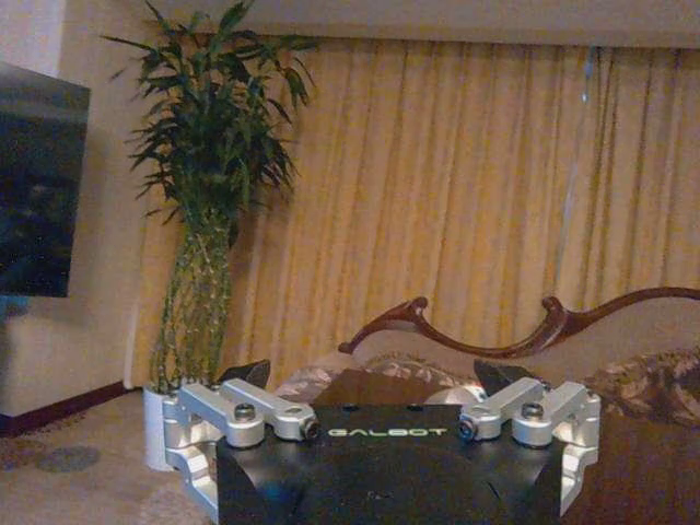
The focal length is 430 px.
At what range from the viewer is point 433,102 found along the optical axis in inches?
96.88

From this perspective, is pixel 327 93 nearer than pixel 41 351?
No

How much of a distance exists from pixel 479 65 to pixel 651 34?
0.811 meters

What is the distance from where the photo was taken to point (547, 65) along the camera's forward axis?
2357 mm

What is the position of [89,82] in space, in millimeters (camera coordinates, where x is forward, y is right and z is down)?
(2183, -1346, -947)

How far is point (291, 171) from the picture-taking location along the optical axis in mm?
2382

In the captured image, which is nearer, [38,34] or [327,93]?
[38,34]

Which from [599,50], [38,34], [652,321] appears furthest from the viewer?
[599,50]

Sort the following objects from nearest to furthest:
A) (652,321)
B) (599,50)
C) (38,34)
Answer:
(652,321), (38,34), (599,50)

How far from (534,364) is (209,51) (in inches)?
76.48

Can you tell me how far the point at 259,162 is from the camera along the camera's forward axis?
2.040 m

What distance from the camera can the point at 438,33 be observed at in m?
2.323

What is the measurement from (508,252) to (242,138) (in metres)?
1.511

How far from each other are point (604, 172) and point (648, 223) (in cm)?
35.4

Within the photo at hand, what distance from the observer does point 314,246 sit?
8.442ft

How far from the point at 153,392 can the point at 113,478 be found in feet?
1.214

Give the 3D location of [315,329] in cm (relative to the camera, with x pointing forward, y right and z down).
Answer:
(257.8, -21.8, 37.3)

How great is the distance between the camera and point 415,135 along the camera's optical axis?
2473 mm

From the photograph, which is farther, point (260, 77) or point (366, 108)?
point (366, 108)

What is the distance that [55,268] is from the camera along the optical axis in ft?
6.109

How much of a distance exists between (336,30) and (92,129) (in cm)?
142.6

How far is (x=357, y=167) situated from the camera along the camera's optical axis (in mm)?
2532

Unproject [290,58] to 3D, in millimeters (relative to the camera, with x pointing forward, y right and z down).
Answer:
(2607, -375, -1273)
